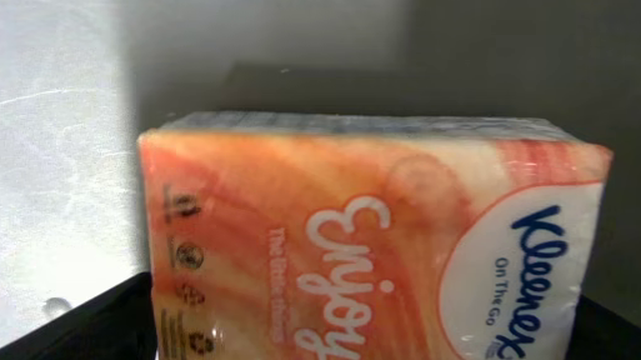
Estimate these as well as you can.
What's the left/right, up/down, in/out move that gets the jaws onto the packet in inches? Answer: Right 0.2 inches / up 1.2 inches / back 0.7 inches.
